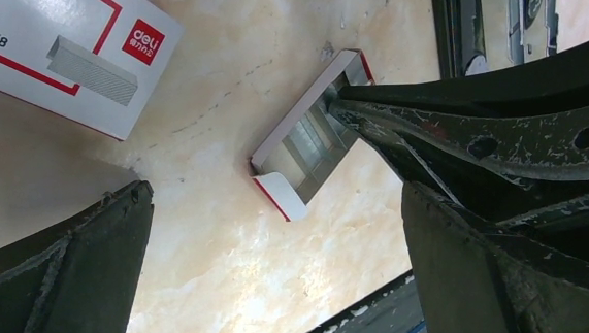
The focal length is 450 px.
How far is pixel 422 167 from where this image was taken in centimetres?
18.4

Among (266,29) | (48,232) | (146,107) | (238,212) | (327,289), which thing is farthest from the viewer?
(327,289)

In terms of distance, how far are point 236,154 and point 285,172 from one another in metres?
0.025

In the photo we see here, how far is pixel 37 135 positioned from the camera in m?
0.121

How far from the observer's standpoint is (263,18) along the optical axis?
16.2 cm

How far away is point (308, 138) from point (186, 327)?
0.096 metres

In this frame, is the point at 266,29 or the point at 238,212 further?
the point at 238,212

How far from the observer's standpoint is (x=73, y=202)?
136 millimetres

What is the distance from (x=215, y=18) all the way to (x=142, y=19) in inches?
1.32

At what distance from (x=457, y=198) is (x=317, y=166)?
6.1cm

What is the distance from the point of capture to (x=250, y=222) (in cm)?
19.7

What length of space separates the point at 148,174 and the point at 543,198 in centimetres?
12.4

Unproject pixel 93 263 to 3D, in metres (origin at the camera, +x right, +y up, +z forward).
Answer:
(-0.046, -0.022, 0.100)

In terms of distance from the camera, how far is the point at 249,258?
20.6 centimetres

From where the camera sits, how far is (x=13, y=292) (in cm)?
7.0

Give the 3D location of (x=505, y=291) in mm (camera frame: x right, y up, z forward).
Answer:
(40, -23, 87)

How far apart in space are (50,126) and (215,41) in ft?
0.196

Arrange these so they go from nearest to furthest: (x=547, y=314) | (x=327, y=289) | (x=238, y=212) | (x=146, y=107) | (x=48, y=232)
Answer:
1. (x=547, y=314)
2. (x=48, y=232)
3. (x=146, y=107)
4. (x=238, y=212)
5. (x=327, y=289)

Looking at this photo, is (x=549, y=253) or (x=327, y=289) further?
(x=327, y=289)

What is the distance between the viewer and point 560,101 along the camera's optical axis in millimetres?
130

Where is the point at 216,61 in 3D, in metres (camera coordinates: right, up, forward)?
(-0.028, 0.037, 0.154)

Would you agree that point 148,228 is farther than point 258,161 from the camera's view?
No

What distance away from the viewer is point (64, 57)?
0.107 meters
